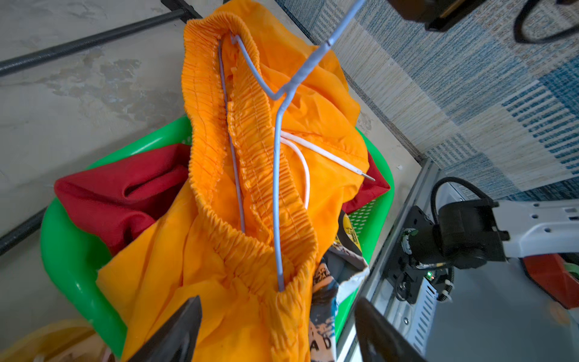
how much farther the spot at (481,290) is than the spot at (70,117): 16.5 cm
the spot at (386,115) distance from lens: 58.9 cm
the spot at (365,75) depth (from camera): 58.1 cm
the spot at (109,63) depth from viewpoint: 30.4 cm
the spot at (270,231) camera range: 15.0 cm
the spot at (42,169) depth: 23.1 cm
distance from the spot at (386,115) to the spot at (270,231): 57.8 cm
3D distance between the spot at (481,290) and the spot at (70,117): 77.2 cm
